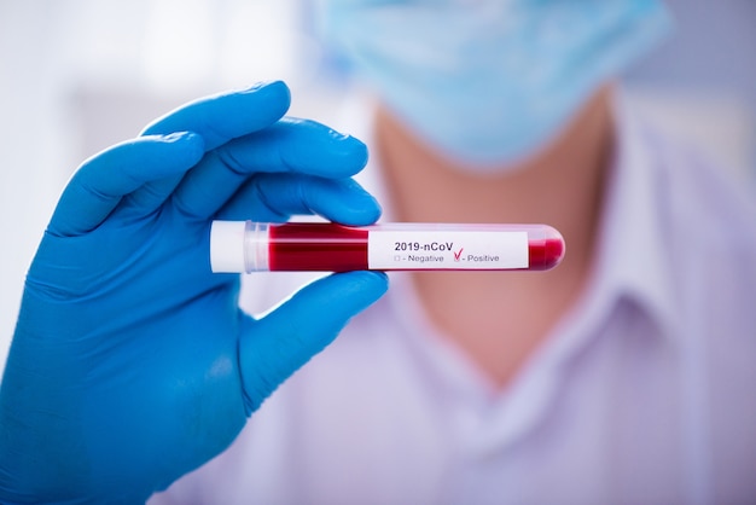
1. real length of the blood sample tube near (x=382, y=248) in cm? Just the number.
10.0
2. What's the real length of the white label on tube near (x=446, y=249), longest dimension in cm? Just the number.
4.5
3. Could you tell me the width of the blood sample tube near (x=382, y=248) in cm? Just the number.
1.3
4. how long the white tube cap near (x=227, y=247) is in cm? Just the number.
1.4
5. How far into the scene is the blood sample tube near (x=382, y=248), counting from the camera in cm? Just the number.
24.1
